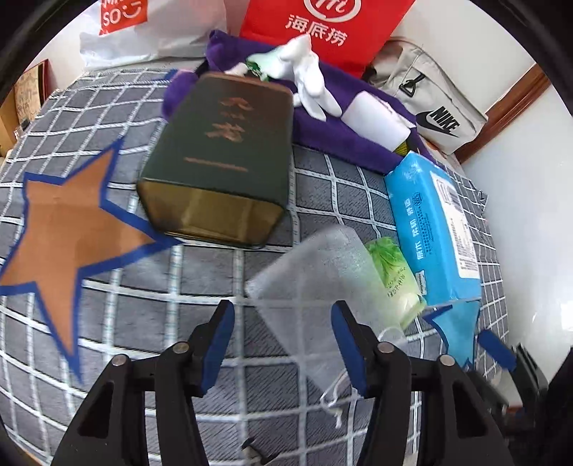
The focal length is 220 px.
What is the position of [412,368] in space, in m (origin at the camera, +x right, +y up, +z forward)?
(0.050, -0.046, 0.065)

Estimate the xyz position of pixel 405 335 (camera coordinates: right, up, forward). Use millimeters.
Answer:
(114, -80, 171)

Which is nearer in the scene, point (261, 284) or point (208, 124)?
point (208, 124)

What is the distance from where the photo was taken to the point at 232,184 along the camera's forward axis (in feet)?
0.31

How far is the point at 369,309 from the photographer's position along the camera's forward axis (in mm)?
149

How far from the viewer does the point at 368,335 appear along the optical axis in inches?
3.27

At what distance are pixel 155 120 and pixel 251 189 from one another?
15.6 centimetres

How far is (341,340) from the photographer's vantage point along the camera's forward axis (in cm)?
9.5

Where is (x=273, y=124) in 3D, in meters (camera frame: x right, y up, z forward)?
(-0.006, 0.076, 0.119)

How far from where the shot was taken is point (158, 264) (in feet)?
0.42

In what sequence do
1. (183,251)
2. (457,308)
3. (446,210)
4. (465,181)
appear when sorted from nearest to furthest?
(183,251), (446,210), (457,308), (465,181)

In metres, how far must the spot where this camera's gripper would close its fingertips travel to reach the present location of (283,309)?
0.02

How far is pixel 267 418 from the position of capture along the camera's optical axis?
0.12 meters

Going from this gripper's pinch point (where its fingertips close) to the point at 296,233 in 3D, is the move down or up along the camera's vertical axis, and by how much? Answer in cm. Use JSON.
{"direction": "up", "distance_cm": 4.7}

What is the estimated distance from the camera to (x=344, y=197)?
0.20 meters

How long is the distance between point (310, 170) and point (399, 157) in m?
0.11

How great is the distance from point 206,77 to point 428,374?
0.721 feet

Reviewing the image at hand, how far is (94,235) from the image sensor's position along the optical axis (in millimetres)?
114

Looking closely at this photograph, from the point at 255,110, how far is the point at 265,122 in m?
0.01

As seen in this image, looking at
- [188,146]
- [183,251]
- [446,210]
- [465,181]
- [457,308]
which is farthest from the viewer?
[465,181]

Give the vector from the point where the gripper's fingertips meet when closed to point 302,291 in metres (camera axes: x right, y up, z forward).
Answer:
(0.014, 0.005, 0.025)

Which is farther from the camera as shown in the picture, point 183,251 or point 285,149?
point 183,251

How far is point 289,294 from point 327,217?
75 mm

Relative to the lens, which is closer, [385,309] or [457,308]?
[385,309]

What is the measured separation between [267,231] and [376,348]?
86 mm

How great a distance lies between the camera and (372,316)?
0.15m

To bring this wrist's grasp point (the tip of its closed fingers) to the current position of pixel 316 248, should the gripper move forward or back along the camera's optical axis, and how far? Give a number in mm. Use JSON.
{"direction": "forward", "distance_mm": 38}
